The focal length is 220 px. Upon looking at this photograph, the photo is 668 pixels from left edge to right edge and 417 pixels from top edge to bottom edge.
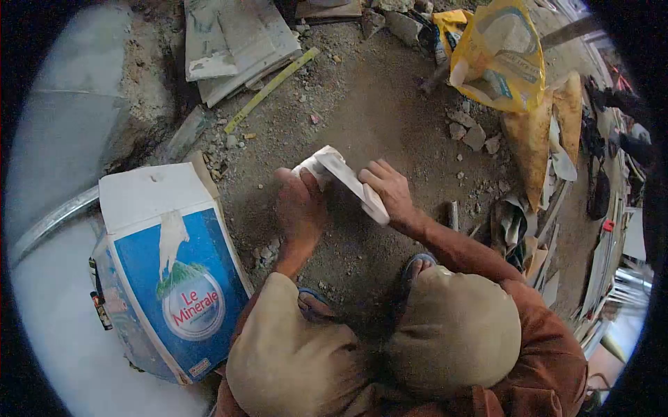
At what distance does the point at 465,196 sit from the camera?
17.66 inches

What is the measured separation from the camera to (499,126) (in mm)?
391

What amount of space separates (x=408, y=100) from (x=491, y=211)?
34.5cm

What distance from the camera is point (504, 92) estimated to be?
281mm

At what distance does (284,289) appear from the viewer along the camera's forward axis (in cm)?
25.2

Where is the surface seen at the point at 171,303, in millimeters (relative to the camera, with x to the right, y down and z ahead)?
(-281, 154, 270)

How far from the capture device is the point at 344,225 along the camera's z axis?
488mm

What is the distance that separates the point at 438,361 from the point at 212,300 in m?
0.391

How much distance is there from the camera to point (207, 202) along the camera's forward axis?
411 mm

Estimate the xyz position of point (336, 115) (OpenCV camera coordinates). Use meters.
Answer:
(0.008, -0.218, 0.433)

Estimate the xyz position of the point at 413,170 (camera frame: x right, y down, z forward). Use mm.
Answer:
(180, -102, 451)

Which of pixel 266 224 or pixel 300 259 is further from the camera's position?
pixel 266 224

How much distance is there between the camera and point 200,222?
385mm

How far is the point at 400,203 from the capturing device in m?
0.361

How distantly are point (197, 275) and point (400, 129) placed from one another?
0.518 metres

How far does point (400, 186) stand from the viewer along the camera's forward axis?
357 mm

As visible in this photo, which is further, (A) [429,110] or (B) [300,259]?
(A) [429,110]

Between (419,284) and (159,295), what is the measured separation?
1.316 feet

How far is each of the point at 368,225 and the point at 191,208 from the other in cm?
38.9

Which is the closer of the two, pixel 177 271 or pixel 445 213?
pixel 177 271

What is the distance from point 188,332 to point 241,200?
1.069ft
